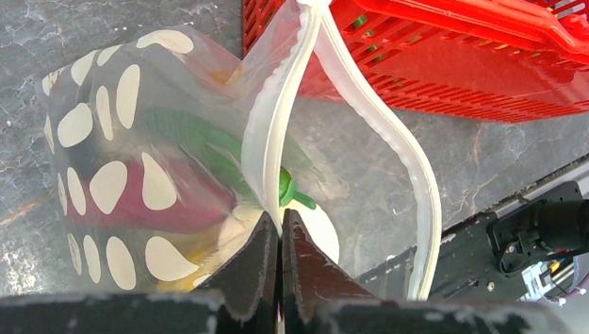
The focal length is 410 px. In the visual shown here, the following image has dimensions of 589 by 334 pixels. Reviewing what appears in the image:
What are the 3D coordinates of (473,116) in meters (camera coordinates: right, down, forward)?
(0.216, -0.061, 0.496)

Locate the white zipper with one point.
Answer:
[281, 120]

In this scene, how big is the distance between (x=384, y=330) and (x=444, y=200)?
48.4cm

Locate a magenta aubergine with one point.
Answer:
(163, 215)

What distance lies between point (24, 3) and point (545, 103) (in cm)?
47.8

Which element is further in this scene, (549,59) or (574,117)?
(574,117)

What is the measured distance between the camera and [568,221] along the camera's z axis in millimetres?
488

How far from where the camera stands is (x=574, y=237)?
0.483 meters

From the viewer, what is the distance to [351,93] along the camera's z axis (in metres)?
0.165

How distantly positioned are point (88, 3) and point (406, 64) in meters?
0.267

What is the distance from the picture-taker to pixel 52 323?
0.032m

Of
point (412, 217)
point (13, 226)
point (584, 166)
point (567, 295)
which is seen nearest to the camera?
point (13, 226)

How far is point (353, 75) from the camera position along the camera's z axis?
0.158 metres

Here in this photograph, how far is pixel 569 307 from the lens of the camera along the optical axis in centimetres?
55.4

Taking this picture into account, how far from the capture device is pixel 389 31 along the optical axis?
21.9 centimetres

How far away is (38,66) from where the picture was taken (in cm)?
31.6

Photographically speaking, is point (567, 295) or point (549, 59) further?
point (567, 295)

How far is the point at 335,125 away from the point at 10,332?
40.8 cm

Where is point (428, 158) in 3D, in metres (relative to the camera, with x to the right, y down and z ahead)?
(0.157, -0.011, 0.482)
